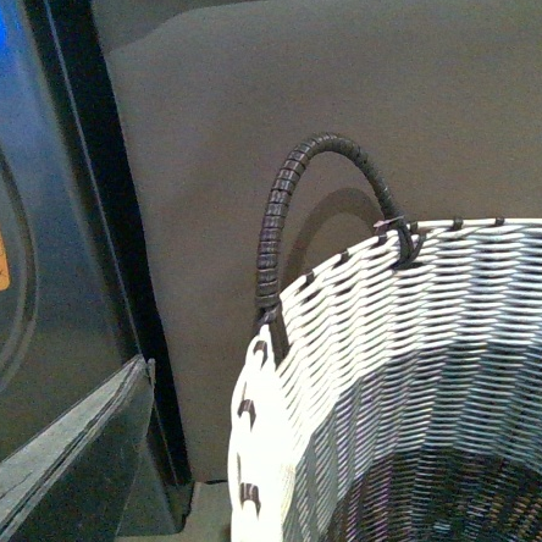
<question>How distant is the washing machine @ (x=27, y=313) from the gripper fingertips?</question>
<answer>37.5 cm.</answer>
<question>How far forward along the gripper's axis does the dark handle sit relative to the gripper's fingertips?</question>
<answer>19.6 cm.</answer>
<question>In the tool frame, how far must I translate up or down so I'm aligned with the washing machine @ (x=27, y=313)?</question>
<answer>16.9 cm down.</answer>
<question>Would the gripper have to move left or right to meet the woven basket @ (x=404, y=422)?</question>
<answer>Right.</answer>
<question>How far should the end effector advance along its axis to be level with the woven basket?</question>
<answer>23.4 cm.</answer>
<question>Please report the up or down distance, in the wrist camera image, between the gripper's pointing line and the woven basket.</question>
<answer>28.8 cm down.</answer>
